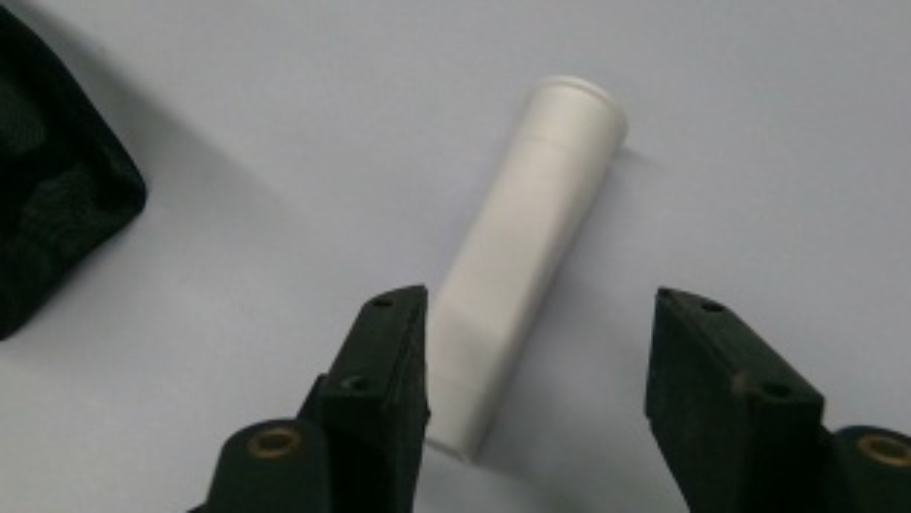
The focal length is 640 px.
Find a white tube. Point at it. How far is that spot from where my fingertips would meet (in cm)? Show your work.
Where the fingertips would meet: pixel (526, 325), depth ≈ 11.2 cm
White tube: pixel (519, 269), depth ≈ 13.4 cm
Forward = object depth - fingertip depth = 13.4 - 11.2 = 2.2 cm
Right of the fingertips ≈ 0.0 cm
Down from the fingertips ≈ -1.0 cm
Straight-line distance = √(forward² + right² + down²) = √(2.2² + 0.0² + (-1.0)²) = 2.4 cm
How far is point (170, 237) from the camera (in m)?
0.167
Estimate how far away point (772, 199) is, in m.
0.161
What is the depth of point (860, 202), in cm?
15.9
